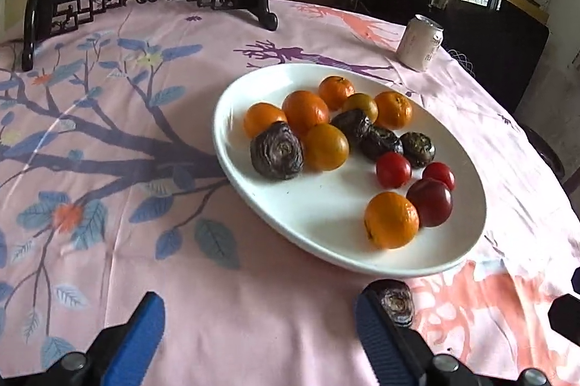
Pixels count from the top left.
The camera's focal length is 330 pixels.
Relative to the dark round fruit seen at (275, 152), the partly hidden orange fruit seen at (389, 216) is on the right in the image.
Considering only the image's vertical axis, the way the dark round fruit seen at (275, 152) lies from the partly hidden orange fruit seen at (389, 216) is up.
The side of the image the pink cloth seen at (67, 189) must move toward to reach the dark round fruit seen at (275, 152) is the right.
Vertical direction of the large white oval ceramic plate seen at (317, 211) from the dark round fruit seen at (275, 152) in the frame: down
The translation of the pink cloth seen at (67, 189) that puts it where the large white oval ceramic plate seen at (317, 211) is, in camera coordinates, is 0.191 m to the right, 0.017 m down and 0.018 m forward.
